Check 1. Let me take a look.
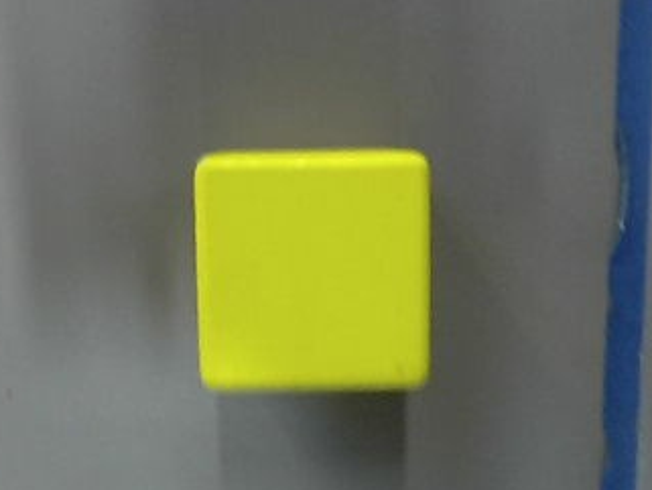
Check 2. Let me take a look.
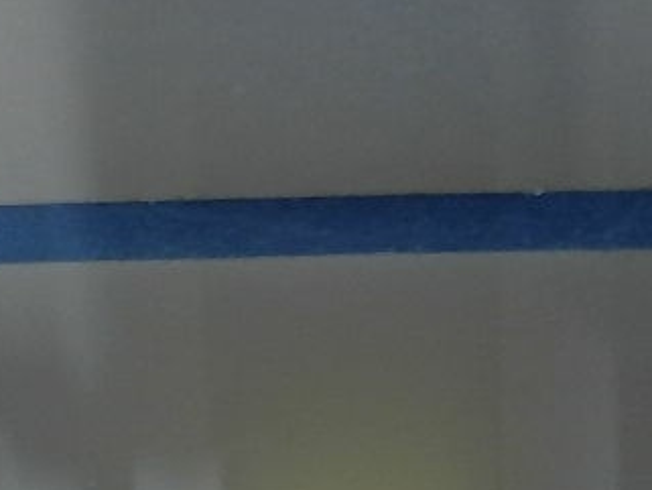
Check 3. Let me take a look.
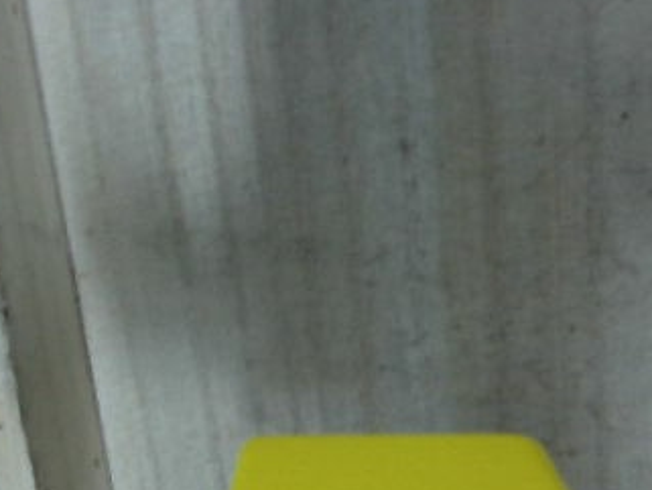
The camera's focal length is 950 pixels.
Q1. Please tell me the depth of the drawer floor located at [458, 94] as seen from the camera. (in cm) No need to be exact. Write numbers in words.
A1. Eighteen centimetres.

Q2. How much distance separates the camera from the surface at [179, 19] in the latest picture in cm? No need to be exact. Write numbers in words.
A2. Eighteen centimetres.

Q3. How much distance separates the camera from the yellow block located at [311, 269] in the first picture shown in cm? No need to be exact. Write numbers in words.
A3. Twenty centimetres.

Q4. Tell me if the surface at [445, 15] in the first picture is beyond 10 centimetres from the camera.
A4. Yes.

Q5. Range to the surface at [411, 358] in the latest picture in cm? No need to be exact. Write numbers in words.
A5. Twenty centimetres.

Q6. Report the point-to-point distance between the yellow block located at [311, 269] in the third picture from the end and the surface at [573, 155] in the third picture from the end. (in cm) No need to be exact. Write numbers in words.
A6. Nine centimetres.

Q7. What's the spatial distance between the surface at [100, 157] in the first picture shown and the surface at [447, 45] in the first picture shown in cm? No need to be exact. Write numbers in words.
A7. Nine centimetres.

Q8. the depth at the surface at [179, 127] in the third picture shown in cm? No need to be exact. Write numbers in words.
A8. Eighteen centimetres.

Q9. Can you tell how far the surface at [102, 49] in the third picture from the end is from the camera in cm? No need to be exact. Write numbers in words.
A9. Twenty-four centimetres.

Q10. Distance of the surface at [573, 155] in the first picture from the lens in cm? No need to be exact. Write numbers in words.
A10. Twenty-five centimetres.

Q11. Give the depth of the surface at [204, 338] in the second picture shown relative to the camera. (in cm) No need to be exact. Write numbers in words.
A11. Seventeen centimetres.

